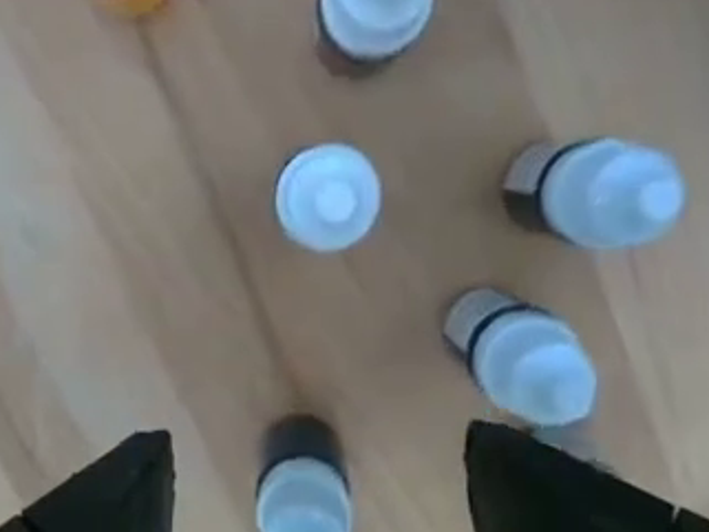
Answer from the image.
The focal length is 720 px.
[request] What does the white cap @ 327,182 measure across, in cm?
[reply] Close to 1.6 cm.
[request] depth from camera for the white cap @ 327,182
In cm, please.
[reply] Somewhere near 10.8 cm.
